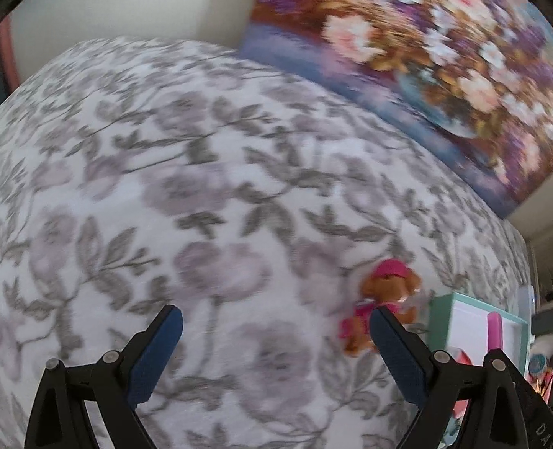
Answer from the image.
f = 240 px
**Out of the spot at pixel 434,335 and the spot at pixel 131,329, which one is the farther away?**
The more distant is the spot at pixel 434,335.

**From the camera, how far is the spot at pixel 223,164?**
Roughly 7.9 in from the viewpoint.

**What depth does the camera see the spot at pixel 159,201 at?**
I'd estimate 6.7 in.

